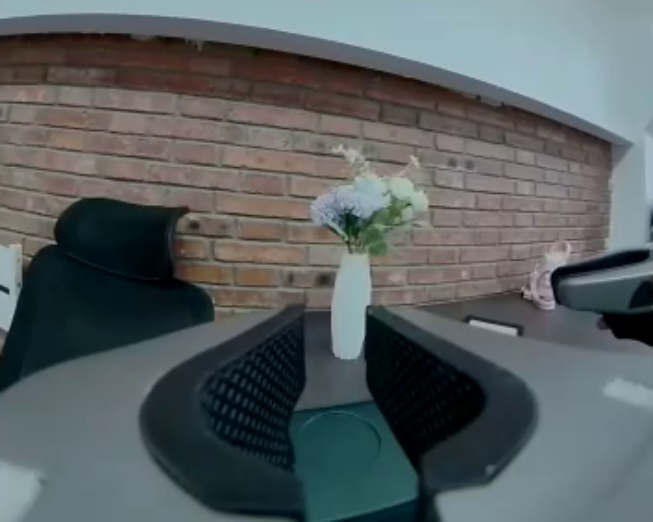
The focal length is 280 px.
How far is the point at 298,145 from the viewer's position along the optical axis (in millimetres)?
652

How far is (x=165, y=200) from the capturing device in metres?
0.617

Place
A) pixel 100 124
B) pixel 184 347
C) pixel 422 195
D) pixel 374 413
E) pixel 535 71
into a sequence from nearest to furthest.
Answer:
1. pixel 184 347
2. pixel 374 413
3. pixel 422 195
4. pixel 100 124
5. pixel 535 71

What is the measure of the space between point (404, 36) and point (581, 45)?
905 millimetres

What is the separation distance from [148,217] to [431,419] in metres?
0.578

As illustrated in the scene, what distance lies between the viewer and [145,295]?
484 mm

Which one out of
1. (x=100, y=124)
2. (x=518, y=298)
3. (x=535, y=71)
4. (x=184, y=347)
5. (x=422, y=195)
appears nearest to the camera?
(x=184, y=347)

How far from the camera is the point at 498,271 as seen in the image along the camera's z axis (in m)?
0.908

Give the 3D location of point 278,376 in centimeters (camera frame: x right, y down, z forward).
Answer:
(-1.8, 4.4, 10.7)

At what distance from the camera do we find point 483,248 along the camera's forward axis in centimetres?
86.8

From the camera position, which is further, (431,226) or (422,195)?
(431,226)

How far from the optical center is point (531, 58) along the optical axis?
0.597 meters

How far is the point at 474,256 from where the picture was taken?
2.833 feet

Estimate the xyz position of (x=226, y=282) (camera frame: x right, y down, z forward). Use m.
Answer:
(-0.249, 0.060, 0.702)

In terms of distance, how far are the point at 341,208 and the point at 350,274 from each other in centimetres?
14.1

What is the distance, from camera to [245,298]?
2.373 feet

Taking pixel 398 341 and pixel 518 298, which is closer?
pixel 398 341

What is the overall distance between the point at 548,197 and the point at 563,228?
0.599ft

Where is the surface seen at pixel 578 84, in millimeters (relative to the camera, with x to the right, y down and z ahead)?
(960, -583, 670)

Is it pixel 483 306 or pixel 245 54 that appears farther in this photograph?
pixel 483 306

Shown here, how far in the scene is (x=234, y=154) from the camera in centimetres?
62.3

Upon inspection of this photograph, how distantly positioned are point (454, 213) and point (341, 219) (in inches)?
19.81

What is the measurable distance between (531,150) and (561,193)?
0.264 meters
